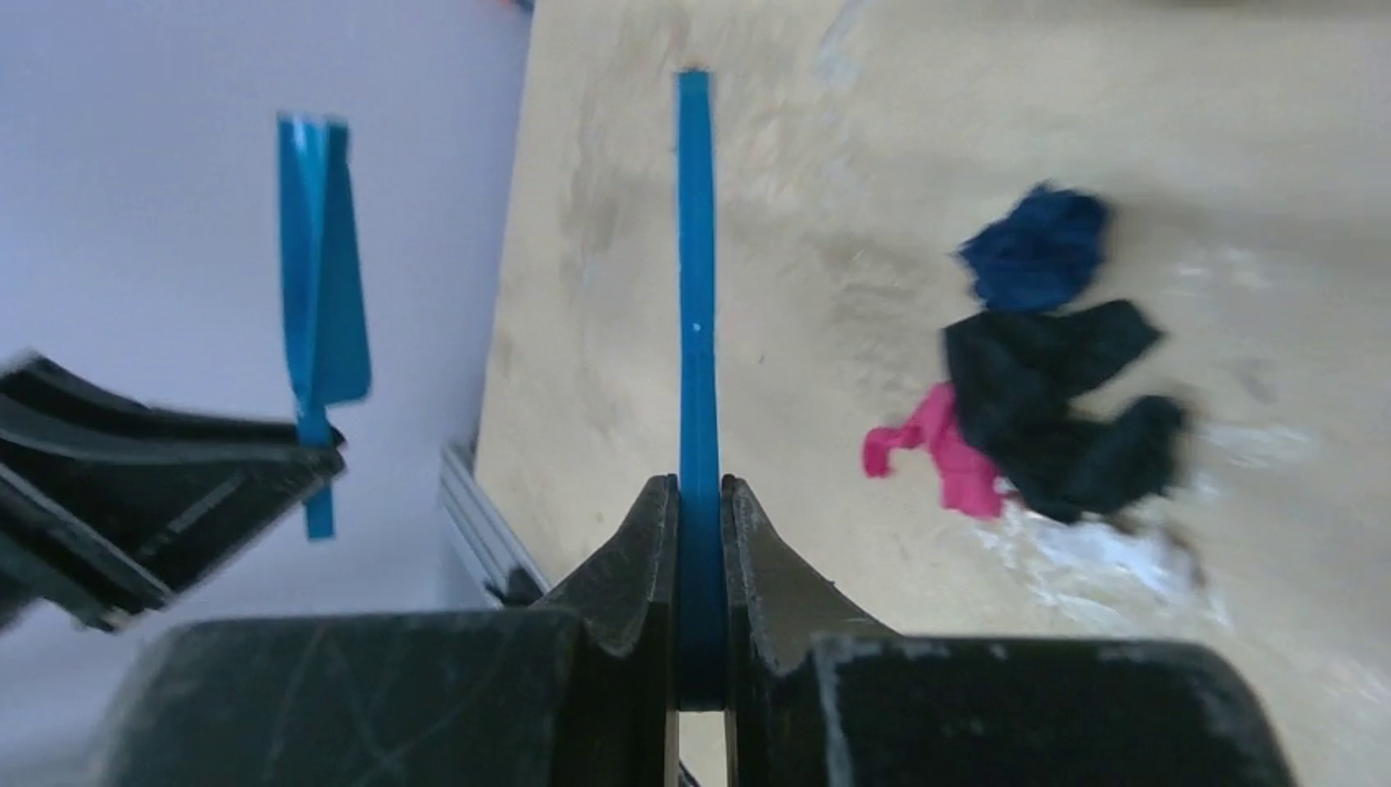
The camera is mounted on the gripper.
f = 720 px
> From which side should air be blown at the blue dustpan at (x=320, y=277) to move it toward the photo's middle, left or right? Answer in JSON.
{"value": "left"}
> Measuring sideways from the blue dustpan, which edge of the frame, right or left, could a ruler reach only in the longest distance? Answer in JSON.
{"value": "right"}
